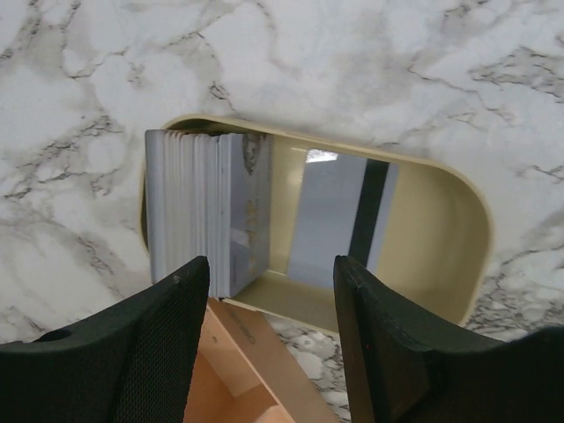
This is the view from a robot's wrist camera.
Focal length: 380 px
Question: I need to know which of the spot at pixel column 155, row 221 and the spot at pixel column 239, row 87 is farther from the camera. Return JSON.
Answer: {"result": "spot at pixel column 239, row 87"}

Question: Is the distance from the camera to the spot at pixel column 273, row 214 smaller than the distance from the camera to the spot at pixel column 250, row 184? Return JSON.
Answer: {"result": false}

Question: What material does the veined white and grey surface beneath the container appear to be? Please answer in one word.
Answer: Marble

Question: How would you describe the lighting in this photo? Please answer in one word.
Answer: Dim

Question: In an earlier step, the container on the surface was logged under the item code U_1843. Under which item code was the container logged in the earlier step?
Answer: The container was logged under the item code U_1843.

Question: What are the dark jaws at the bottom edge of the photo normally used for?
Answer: Gripping and holding objects

